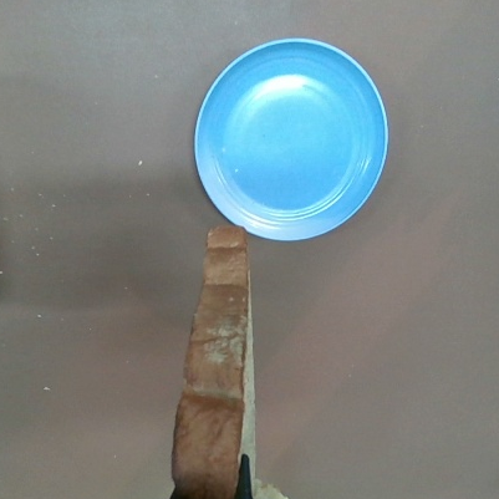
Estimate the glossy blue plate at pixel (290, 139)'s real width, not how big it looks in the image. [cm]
About 19.9 centimeters
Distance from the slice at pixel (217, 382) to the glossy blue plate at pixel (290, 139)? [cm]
About 42.0 centimeters
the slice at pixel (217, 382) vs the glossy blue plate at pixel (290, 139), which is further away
The glossy blue plate
